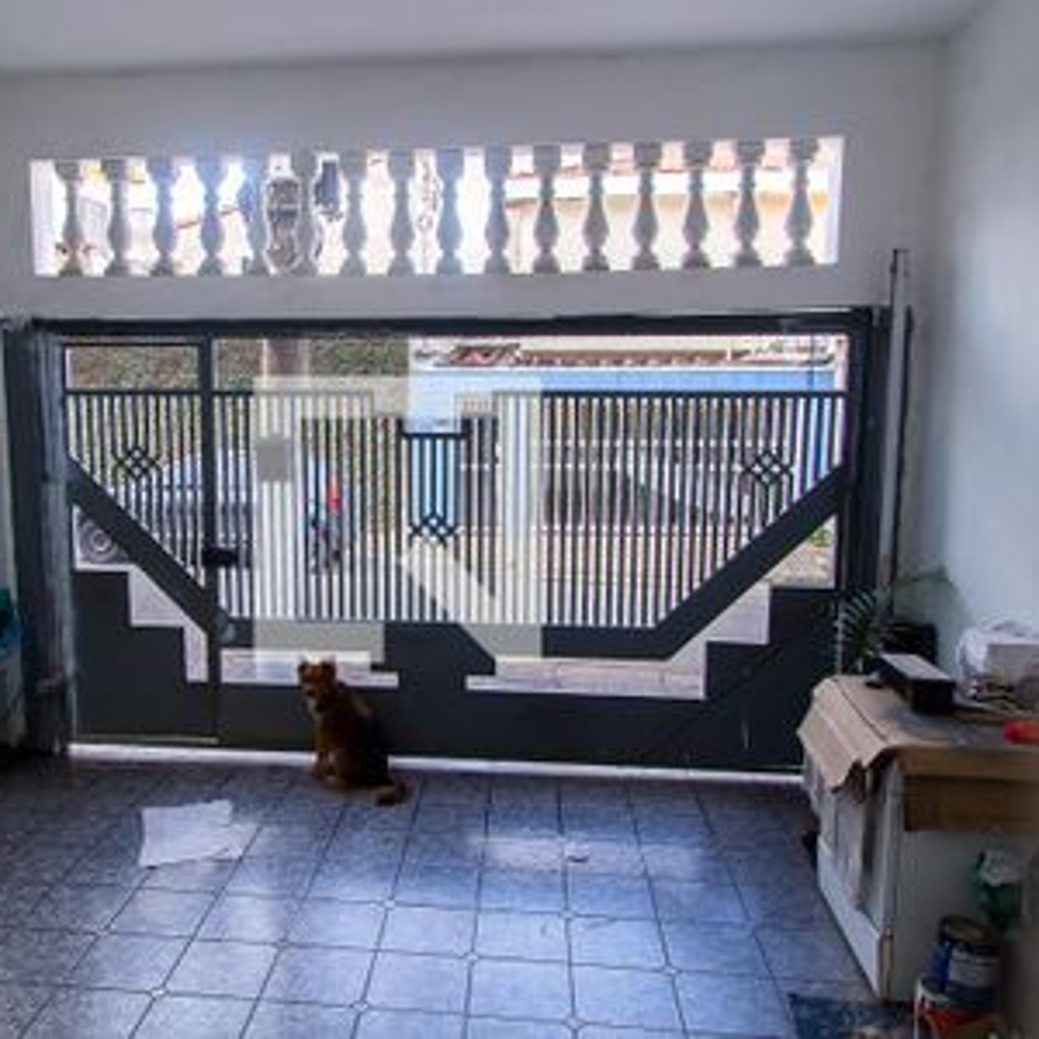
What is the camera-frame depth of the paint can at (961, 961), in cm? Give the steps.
Opposite edges: (965, 916), (965, 1007)
Real size across the view ≈ 20.7 cm
Apparent size = 1007 − 916 = 91 px
Focal length ≈ 990 px
Depth = focal length × real size / apparent size = 990 × 20.7 / 91 = 225.2 cm
